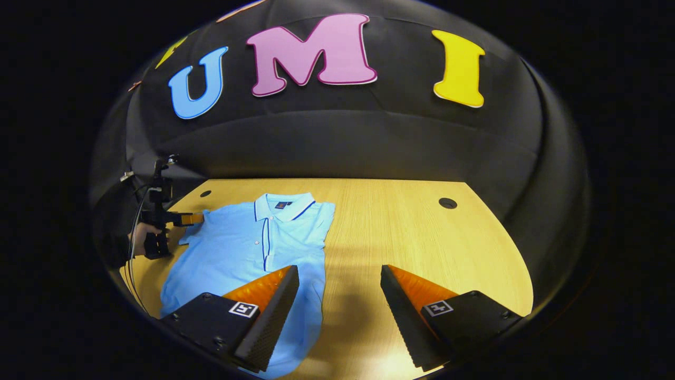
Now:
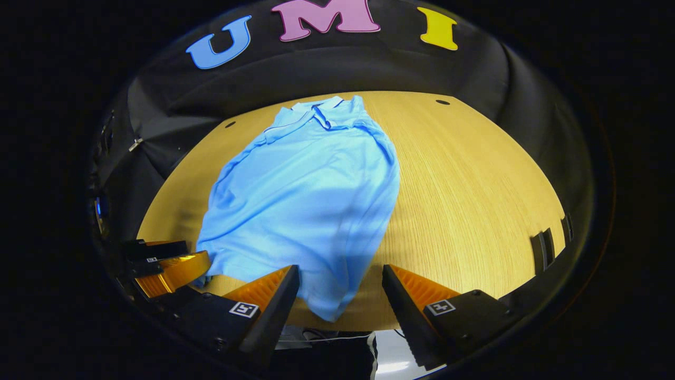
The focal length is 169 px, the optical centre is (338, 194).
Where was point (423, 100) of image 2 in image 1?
[422, 201]
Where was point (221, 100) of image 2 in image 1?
[202, 159]
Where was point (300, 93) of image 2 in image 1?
[279, 171]
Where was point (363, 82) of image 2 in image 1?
[349, 165]
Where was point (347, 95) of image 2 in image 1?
[326, 184]
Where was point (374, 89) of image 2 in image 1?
[363, 176]
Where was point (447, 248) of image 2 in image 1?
out of view
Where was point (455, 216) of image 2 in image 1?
out of view
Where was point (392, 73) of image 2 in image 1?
[389, 154]
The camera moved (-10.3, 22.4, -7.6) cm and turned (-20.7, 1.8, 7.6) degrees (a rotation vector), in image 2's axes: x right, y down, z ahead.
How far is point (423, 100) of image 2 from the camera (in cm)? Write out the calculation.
Match in image 1: (422, 201)
Lens distortion: too large to triangulate
Estimated depth ≈ 45.7 cm
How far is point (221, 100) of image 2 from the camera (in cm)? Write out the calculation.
Match in image 1: (202, 159)
Lens distortion: too large to triangulate
Estimated depth ≈ 53.3 cm
